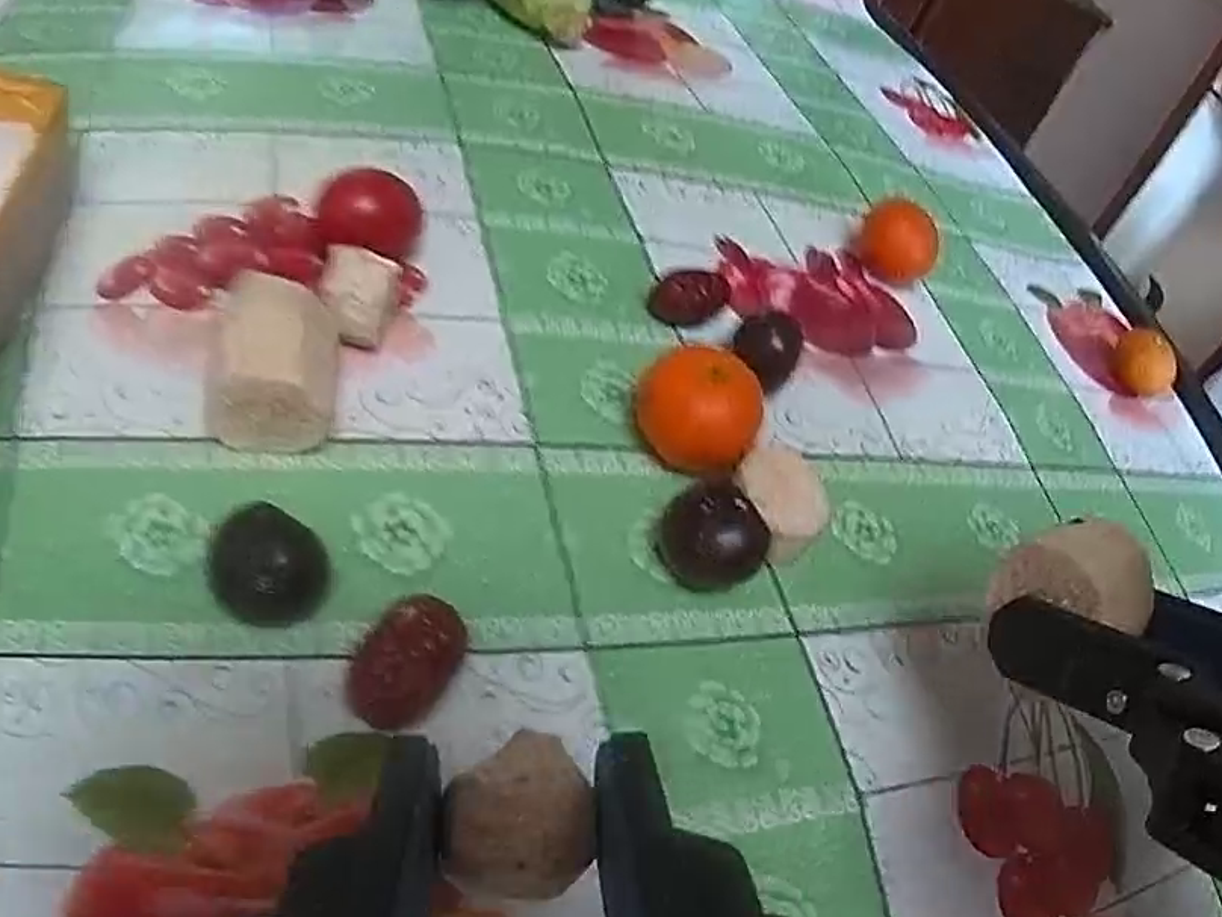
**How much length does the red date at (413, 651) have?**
Approx. 2.9 centimeters.

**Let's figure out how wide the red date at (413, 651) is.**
Approx. 1.9 centimeters.

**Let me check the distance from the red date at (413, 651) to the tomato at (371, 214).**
Approx. 13.2 centimeters.

